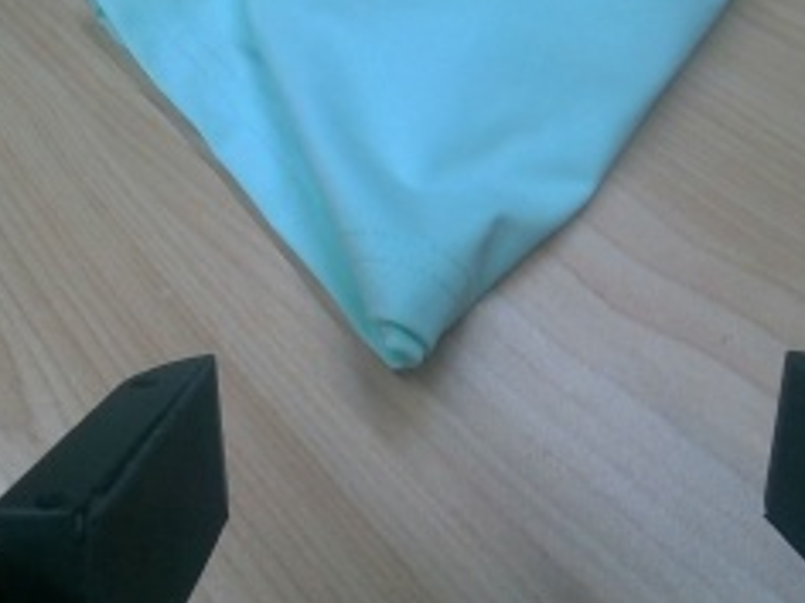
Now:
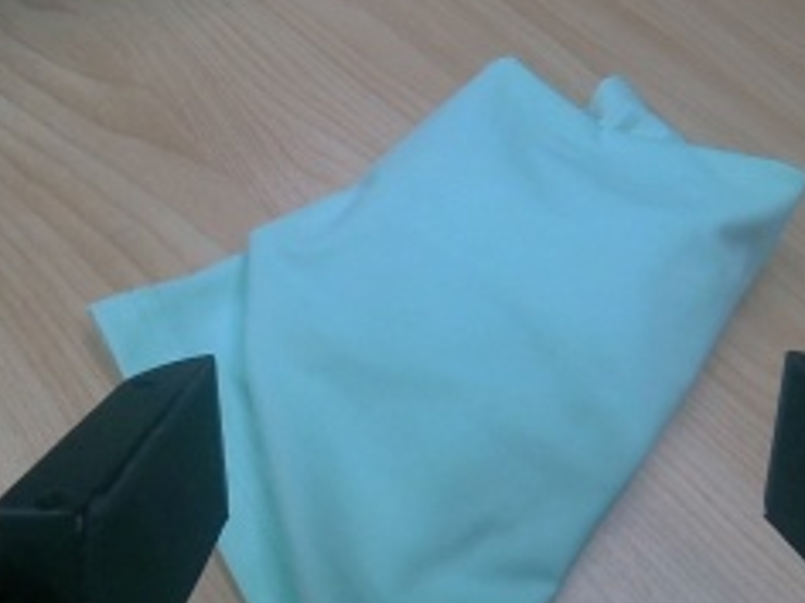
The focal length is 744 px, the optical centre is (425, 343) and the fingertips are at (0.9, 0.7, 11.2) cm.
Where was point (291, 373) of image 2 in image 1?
[297, 15]
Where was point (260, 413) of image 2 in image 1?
[272, 67]
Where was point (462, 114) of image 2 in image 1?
out of view
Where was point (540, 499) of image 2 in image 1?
[569, 104]
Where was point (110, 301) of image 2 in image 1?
out of view
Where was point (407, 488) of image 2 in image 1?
[426, 100]
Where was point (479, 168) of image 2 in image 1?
out of view
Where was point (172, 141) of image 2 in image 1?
out of view
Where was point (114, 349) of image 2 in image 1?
[112, 18]
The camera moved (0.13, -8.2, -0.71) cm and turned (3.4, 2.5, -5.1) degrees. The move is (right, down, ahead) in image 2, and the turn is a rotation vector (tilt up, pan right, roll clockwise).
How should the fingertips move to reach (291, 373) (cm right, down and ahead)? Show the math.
Match in image 1: (297, 15)
Lens distortion: small
Without the rotation = (297, 15) rotated by (-3.4, -2.5, 5.1) degrees = (294, 53)
Parallax in y = 53 - 373 = -320 px
Pixels from centre = 53 - 343 = -290 px
Depth = (focal length × move down - pixels from centre × move ahead) / parallax = (744 × (-8.2) - (-290) × (-0.71)) / (-320) = (-6100.8 - 205.9) / (-320) = -6306.7 / (-320) = 19.7 cm
Right of the camera = (x - centre x) × depth / focal length = (291 - 425) × 19.7 / 744 = -3.5 cm
Down from the camera = (y - centre y) × depth / focal length = (373 - 343) × 19.7 / 744 = 0.8 cm
Offset = (right, down, depth) - fingertips = (-3.5, 0.8, 19.7) - (0.9, 0.7, 11.2) = (-4.4, 0.1, 8.5) cm
Is that point where the fingertips would close? no
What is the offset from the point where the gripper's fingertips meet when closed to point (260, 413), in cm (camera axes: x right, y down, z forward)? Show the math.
Match in image 1: (272, 67)
Lens distortion: small
Without the rotation = (272, 67) rotated by (-3.4, -2.5, 5.1) degrees = (264, 100)
Parallax in y = 100 - 413 = -313 px
Pixels from centre = 100 - 343 = -243 px
Depth = (focal length × move down - pixels from centre × move ahead) / parallax = (744 × (-8.2) - (-243) × (-0.71)) / (-313) = (-6100.8 - 172.53) / (-313) = -6273.33 / (-313) = 20.0 cm
Right of the camera = (x - centre x) × depth / focal length = (260 - 425) × 20.0 / 744 = -4.4 cm
Down from the camera = (y - centre y) × depth / focal length = (413 - 343) × 20.0 / 744 = 1.9 cm
Offset = (right, down, depth) - fingertips = (-4.4, 1.9, 20.0) - (0.9, 0.7, 11.2) = (-5.3, 1.2, 8.8) cm
Is that point where the fingertips would close? no
